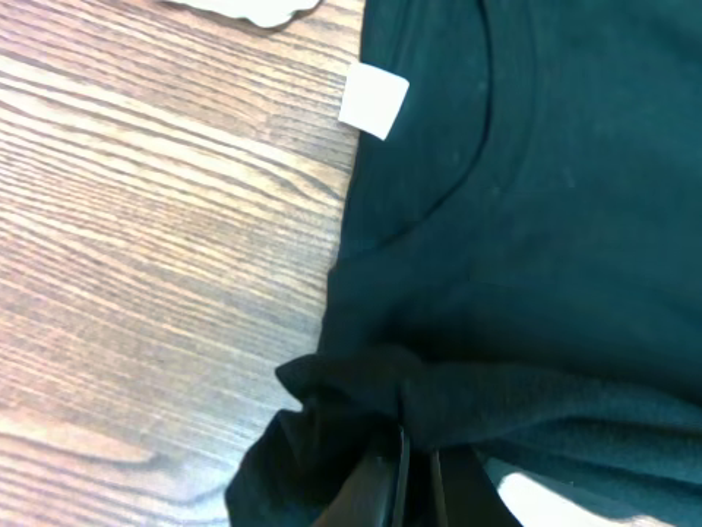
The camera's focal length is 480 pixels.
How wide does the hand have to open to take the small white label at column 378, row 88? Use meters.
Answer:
0.025
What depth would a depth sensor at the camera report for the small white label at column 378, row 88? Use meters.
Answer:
0.209
